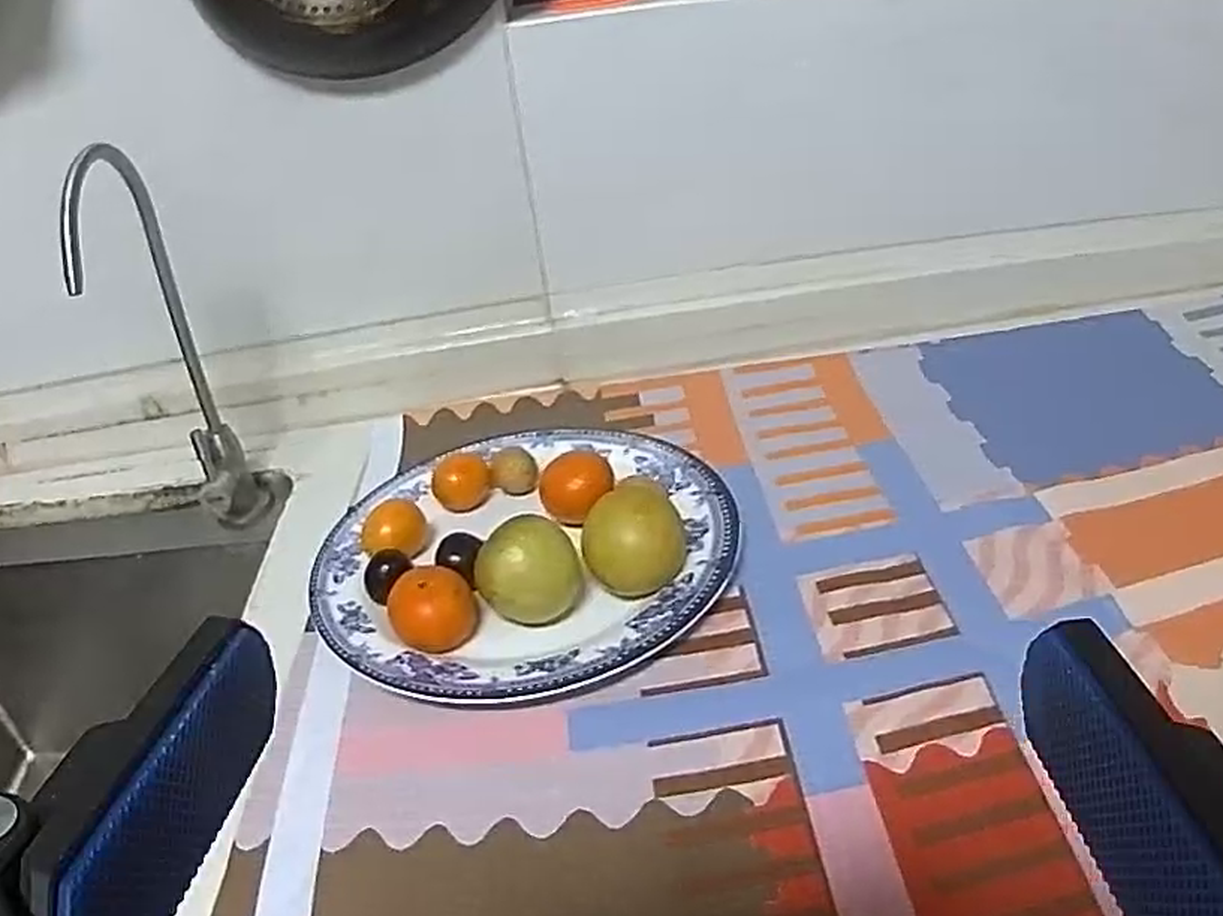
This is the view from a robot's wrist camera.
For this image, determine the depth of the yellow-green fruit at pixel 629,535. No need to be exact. 0.40 metres
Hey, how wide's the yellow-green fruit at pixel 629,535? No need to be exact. 0.05 metres
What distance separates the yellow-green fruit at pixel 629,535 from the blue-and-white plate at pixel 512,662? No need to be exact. 0.08 metres
